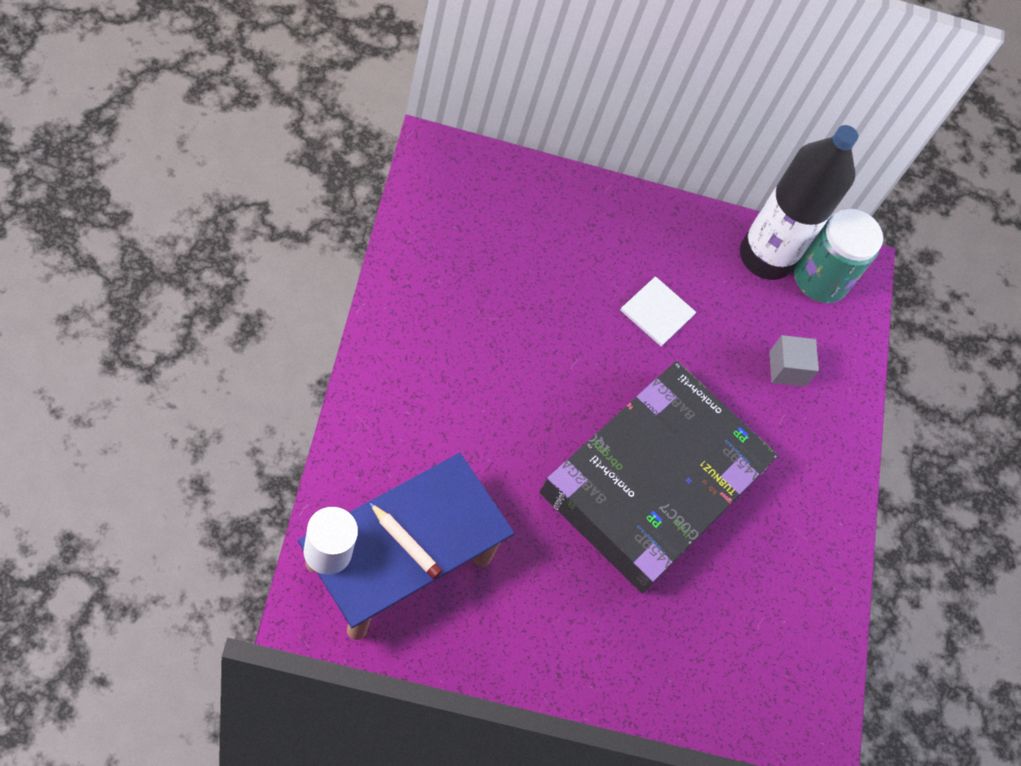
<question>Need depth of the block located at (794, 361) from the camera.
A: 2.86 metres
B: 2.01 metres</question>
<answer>B</answer>
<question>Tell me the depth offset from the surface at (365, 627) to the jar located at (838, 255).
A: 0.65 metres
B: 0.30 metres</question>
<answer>B</answer>
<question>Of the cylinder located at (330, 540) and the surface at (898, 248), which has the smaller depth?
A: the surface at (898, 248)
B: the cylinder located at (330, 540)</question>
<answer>B</answer>
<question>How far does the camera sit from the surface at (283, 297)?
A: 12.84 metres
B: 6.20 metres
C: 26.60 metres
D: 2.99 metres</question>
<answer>D</answer>
